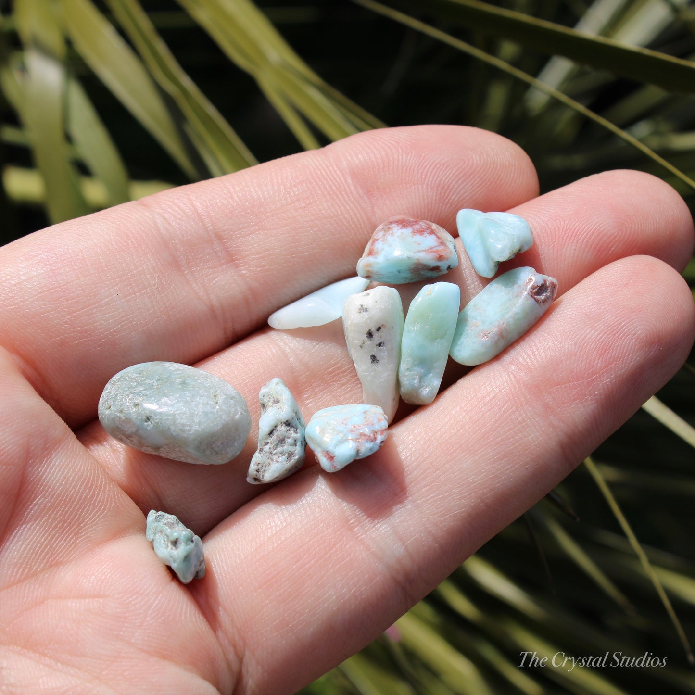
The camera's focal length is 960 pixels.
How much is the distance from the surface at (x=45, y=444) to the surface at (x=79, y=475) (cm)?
0.6 cm

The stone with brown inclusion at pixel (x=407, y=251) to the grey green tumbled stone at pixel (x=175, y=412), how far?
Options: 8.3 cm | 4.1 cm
4.1 cm

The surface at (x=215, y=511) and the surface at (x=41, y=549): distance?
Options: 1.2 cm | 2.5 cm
2.5 cm

